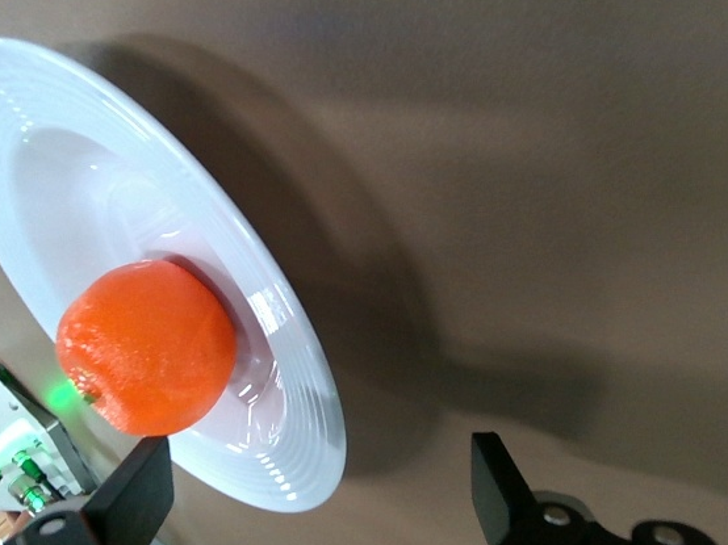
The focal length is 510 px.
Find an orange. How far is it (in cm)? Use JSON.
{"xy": [146, 348], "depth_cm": 18.9}
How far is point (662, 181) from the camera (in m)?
0.105
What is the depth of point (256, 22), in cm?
14.2
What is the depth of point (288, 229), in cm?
17.9
